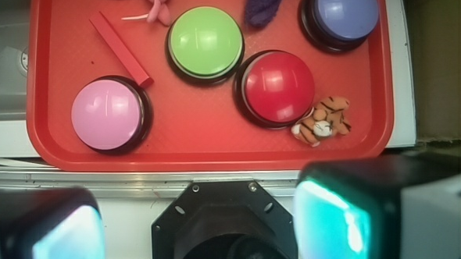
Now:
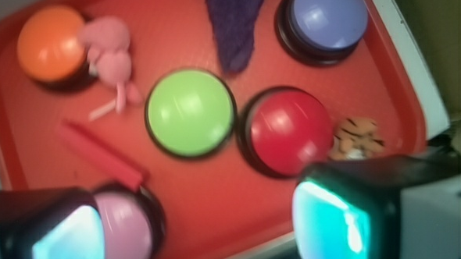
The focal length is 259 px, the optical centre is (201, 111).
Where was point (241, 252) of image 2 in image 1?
[203, 171]
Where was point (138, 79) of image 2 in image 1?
[172, 4]
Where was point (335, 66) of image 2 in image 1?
[335, 56]
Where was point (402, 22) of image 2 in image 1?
[406, 44]
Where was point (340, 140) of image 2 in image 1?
[315, 110]
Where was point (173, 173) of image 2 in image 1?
[172, 90]
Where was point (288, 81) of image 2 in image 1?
[293, 53]
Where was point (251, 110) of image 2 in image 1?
[254, 61]
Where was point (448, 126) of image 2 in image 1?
[413, 145]
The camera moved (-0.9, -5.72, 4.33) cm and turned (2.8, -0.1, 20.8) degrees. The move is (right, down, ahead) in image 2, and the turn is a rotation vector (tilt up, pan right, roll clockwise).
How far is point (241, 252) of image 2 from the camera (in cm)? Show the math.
Same point in image 1: (203, 171)
Lens distortion: small
Corrected for the turn = (203, 171) rotated by (-2.8, 0.1, -20.8) degrees = (227, 179)
Parallax in y = 179 - 252 = -73 px
Pixels from centre = 179 - 111 = 68 px
Depth = (focal length * move down - pixels from centre * move ahead) / parallax = (259 * (-5.72) - 68 * 4.33) / (-73) = (-1481.48 - 294.44) / (-73) = -1775.92 / (-73) = 24.3 cm
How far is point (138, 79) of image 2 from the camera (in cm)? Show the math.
Same point in image 1: (172, 4)
Lens distortion: small
Corrected for the turn = (172, 4) rotated by (-2.8, 0.1, -20.8) degrees = (140, 35)
Parallax in y = 35 - 79 = -44 px
Pixels from centre = 35 - 111 = -76 px
Depth = (focal length * move down - pixels from centre * move ahead) / parallax = (259 * (-5.72) - (-76) * 4.33) / (-44) = (-1481.48 - (-329.08)) / (-44) = -1152.4 / (-44) = 26.2 cm
